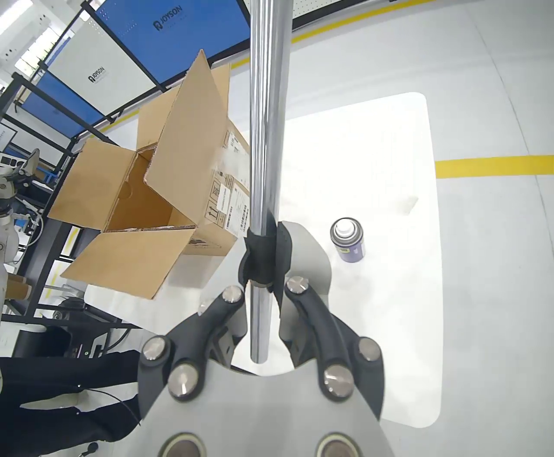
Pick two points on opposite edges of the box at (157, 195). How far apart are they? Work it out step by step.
True span: about 44.2 cm
Endpoints: (68, 266), (239, 132)
Span in pixels = sqrt((239 - 68)^2 + (266 - 132)^2) = 217 px
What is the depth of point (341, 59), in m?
1.456
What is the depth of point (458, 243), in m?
0.781
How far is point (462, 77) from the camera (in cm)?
100.9
